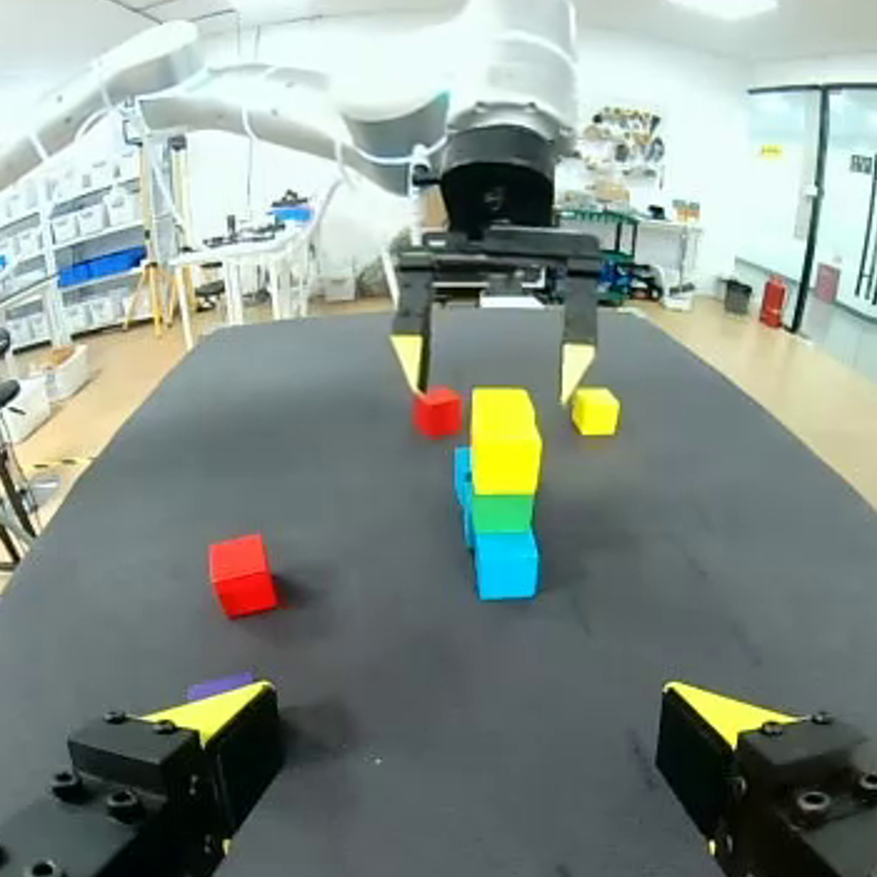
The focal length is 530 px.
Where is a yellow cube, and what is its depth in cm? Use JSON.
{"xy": [598, 411], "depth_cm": 43.0}
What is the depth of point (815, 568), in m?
0.31
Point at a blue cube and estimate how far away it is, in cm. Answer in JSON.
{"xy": [508, 555], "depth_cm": 27.0}
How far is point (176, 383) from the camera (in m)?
0.53
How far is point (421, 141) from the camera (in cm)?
36.6
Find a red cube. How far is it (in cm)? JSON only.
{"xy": [241, 575], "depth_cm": 24.6}
